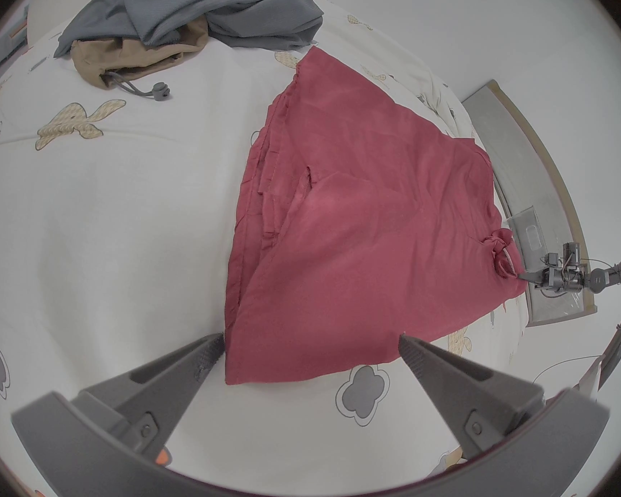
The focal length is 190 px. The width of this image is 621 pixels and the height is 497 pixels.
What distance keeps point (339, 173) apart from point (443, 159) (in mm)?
216

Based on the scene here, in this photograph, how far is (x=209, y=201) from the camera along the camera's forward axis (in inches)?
3.69

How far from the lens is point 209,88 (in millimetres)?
114

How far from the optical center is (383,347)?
0.112 m

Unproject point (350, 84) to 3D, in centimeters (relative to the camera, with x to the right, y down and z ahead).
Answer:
(5.4, -21.4, 19.3)

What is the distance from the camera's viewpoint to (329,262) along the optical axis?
0.111 meters

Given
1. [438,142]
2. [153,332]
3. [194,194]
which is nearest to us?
[153,332]

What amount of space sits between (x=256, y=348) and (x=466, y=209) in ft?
1.246

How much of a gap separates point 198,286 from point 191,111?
0.123 m

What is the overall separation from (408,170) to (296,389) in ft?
0.766

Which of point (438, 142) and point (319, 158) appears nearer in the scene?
point (319, 158)

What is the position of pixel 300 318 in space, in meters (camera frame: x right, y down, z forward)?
(-0.005, 0.036, 0.092)

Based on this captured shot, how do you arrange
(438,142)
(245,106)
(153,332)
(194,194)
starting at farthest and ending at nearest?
(438,142) > (245,106) > (194,194) > (153,332)

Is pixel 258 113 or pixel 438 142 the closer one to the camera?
pixel 258 113

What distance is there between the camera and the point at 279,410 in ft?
0.264

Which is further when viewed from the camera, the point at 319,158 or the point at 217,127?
the point at 319,158

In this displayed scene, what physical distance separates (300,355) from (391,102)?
343 millimetres

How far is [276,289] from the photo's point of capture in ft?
0.301

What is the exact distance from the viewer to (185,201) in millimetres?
88

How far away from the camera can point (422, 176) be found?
21.1 centimetres

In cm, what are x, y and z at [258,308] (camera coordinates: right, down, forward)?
(-2.5, 2.8, 8.5)

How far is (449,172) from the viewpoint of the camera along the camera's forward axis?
0.237 metres

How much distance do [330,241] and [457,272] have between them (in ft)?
0.608
